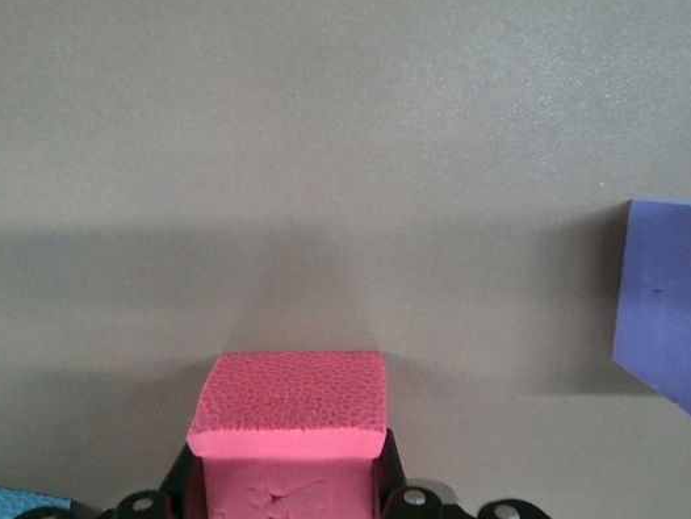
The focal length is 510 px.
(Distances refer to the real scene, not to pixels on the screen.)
(1) Say how far pixel column 658, row 96 is from pixel column 273, row 342. Roughly is fine. Reply in plain English.
Solution: Just about 0.16 m.
(2) How far does pixel column 245, row 264 sit from pixel column 495, row 209? Roughly is fine. Reply in plain English.
Solution: About 0.09 m apart.
(3) What is the distance between the camera and pixel column 372, row 87? Roughly is fine. Reply in plain English.
Solution: Looks like 0.17 m.
(4) What depth does the camera see pixel column 245, row 264 at? Roughly is fine. Reply in plain English.
Solution: Roughly 0.18 m from the viewpoint.
(5) What's the spatial distance between pixel column 372, row 87 and pixel column 168, row 129? Roughly is fine. Reply in plain English.
Solution: My estimate is 0.07 m.
